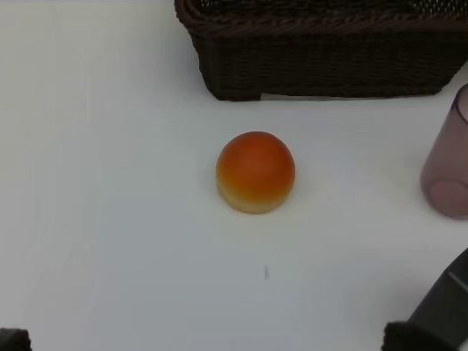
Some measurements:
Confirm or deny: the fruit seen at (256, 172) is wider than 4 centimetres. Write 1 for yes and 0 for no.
1
